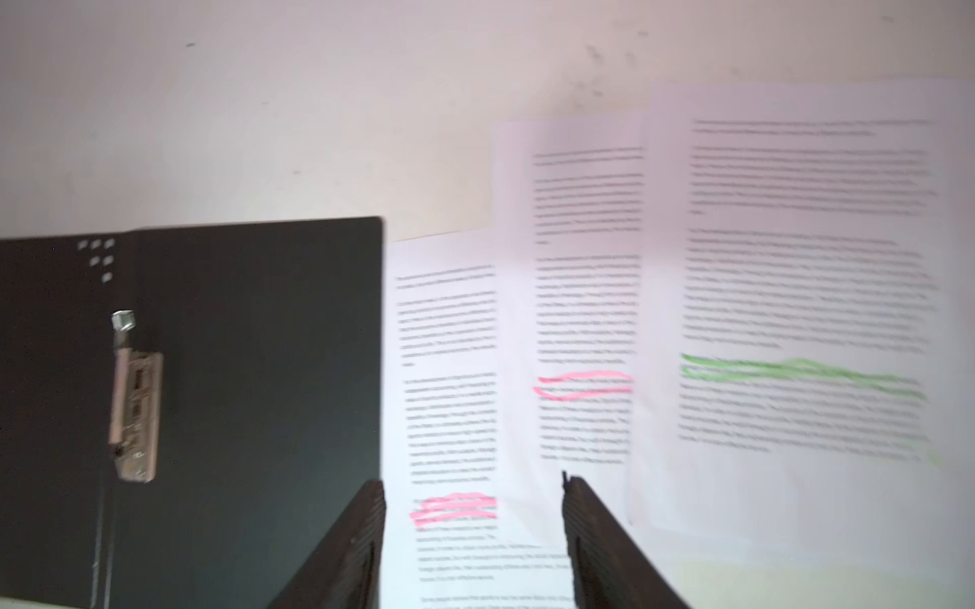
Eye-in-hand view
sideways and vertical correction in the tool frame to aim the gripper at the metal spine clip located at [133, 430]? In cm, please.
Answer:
left 28.1 centimeters, down 13.2 centimeters
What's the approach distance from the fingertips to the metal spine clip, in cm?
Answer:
15.4 centimeters
